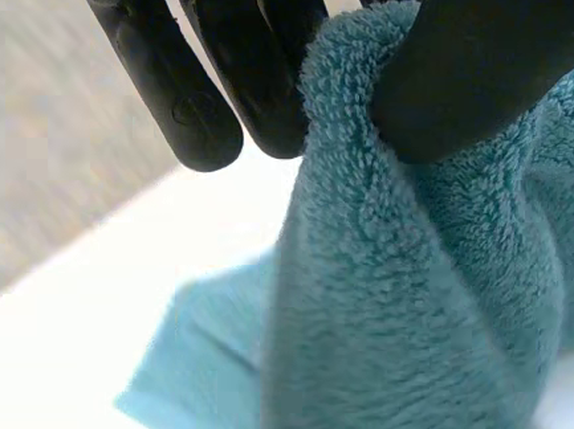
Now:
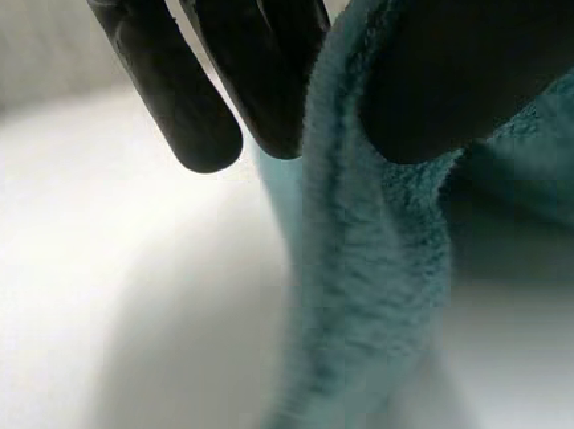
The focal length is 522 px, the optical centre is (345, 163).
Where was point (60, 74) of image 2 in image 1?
out of view
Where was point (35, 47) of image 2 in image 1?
out of view
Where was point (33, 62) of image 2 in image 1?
out of view
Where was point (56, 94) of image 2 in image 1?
out of view
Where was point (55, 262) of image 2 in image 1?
out of view
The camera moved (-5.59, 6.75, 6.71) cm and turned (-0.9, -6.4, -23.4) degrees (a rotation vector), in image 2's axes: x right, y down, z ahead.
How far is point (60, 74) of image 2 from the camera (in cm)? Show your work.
Same point in image 1: out of view, so can't triangulate
Estimated depth ≈ 61.5 cm
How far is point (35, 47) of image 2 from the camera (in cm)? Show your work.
Same point in image 1: out of view, so can't triangulate
Estimated depth ≈ 59.9 cm
